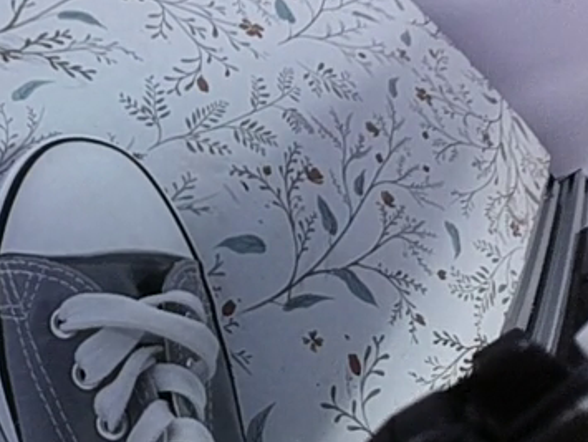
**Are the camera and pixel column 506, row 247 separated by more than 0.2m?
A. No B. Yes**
B.

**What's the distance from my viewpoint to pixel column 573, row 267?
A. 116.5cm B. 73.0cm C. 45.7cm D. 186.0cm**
C.

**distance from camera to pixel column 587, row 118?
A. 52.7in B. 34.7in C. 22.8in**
C.

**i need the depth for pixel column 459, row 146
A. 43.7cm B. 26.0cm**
A.

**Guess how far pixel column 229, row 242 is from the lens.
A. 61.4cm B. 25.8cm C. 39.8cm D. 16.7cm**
B.

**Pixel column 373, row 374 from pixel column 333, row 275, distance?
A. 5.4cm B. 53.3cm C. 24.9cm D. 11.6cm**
A.

